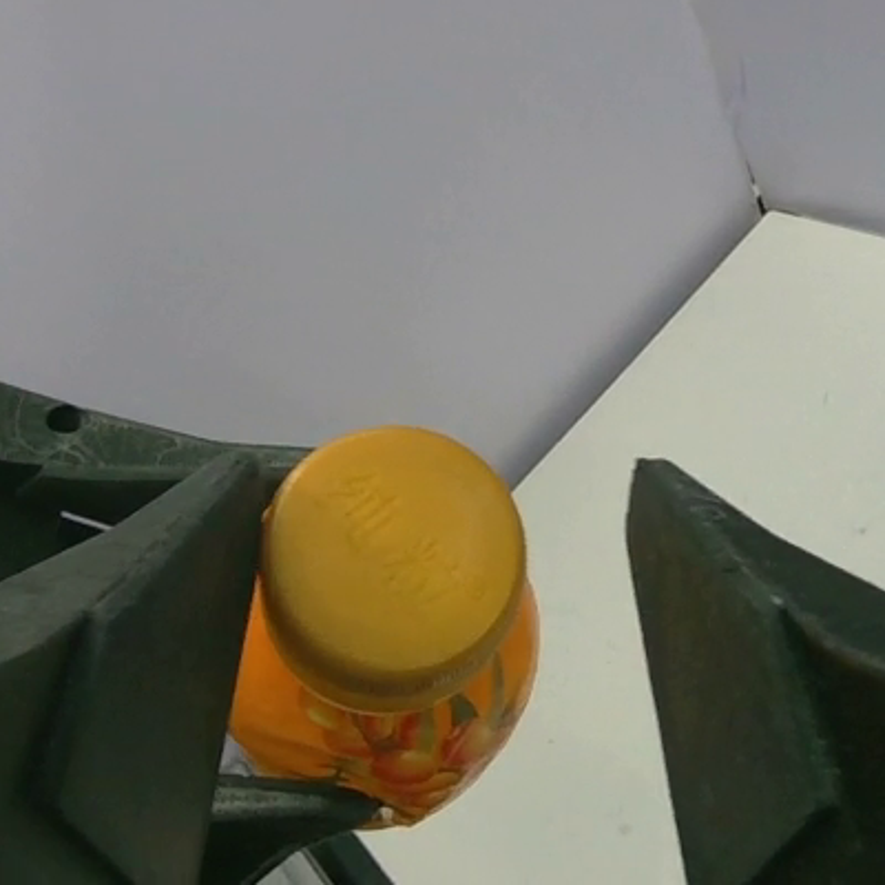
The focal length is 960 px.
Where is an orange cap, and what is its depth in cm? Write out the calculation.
Location: (394, 554)
Endpoints: (392, 428), (392, 711)
Size in pixels = 711 - 428 = 283 px
True size ≈ 4.1 cm
Depth = focal length × true size / size in pixels = 960 × 4.1 / 283 = 13.9 cm
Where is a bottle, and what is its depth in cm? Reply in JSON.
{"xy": [394, 620], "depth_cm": 13.4}
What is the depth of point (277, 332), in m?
0.718
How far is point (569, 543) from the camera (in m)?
0.828
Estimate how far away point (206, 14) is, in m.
0.621
